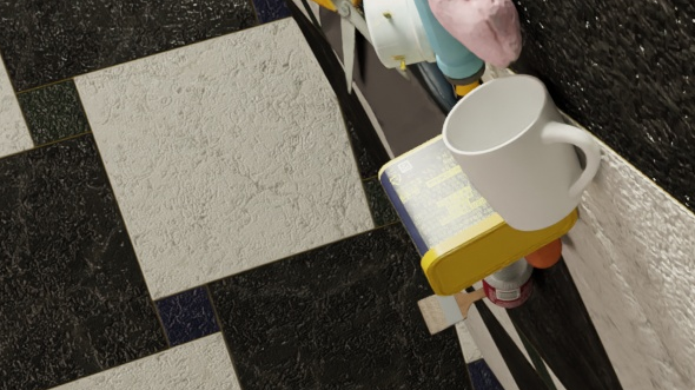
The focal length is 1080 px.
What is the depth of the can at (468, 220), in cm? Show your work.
Opposite edges: (430, 286), (576, 210)
Real size ≈ 13.8 cm
Size in the image = √((576 - 430)² + (286 - 210)²) = 165 px
Depth = focal length × real size / size in the image = 1080 × 13.8 / 165 = 90.3 cm
